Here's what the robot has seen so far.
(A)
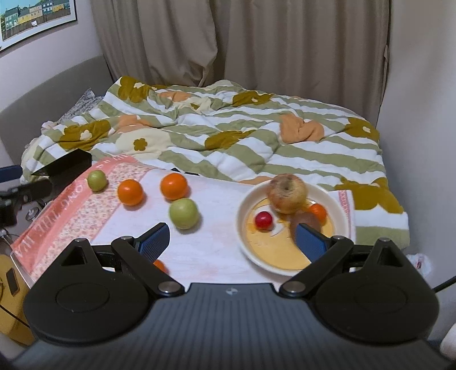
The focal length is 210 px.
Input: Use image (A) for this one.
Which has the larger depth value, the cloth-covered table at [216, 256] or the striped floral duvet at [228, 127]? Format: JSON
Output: {"answer": "striped floral duvet"}
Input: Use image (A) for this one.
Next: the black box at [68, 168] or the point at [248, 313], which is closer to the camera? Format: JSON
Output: {"answer": "point at [248, 313]"}
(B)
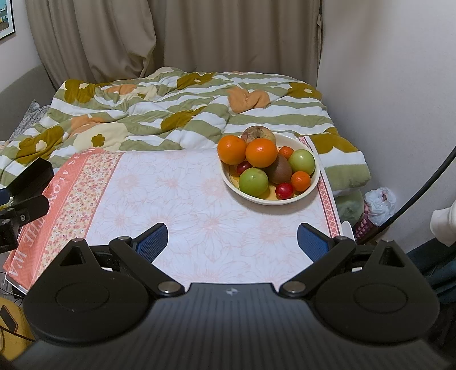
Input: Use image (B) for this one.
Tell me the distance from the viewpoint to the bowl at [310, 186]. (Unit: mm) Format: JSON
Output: {"answer_mm": 367}
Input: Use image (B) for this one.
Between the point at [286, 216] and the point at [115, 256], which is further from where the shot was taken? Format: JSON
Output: {"answer": "point at [286, 216]"}
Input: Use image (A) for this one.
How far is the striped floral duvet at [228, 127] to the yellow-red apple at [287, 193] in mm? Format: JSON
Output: {"answer_mm": 687}
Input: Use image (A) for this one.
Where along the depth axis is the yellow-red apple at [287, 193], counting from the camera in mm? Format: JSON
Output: {"answer_mm": 347}
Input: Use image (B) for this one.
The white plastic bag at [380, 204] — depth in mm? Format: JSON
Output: {"answer_mm": 670}
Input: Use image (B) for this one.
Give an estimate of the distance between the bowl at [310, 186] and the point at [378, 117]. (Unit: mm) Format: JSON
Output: {"answer_mm": 660}
